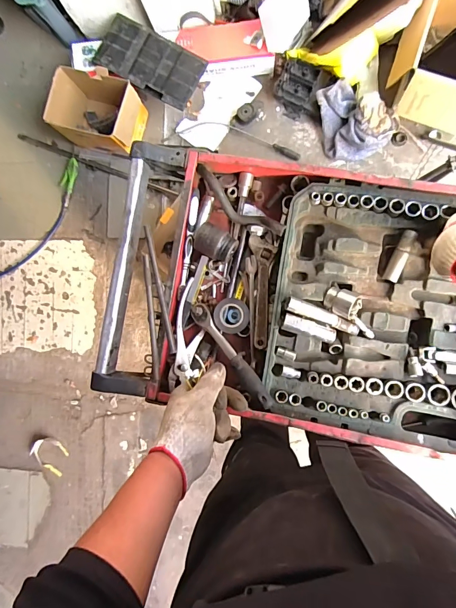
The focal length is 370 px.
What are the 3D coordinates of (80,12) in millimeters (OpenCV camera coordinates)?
(-501, -990, 1249)

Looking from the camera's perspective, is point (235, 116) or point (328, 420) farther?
point (235, 116)

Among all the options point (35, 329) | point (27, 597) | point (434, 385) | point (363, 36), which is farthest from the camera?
point (35, 329)

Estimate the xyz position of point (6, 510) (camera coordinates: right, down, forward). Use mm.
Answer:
(-842, 786, 1394)

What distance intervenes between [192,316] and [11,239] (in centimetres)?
119.0

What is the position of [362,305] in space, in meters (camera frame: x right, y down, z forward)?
(0.200, 0.003, 0.548)

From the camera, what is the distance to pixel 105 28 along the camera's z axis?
1301 mm

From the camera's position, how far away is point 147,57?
1205 millimetres

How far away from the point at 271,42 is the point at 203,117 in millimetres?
323

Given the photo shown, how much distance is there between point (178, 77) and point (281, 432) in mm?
1133

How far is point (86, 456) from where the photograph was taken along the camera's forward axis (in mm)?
1392

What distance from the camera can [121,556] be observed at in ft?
1.147

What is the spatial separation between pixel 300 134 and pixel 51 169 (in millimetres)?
935

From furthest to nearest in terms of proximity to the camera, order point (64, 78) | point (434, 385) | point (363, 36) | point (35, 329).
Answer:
point (35, 329) → point (64, 78) → point (363, 36) → point (434, 385)

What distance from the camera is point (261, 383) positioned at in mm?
549

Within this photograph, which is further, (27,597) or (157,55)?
(157,55)

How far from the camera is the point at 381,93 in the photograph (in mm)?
1178

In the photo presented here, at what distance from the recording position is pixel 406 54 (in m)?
1.077

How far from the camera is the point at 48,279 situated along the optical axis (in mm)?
1405

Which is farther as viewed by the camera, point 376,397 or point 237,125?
point 237,125

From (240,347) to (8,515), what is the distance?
4.510 feet

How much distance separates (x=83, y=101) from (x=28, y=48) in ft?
1.298

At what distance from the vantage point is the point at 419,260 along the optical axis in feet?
1.802
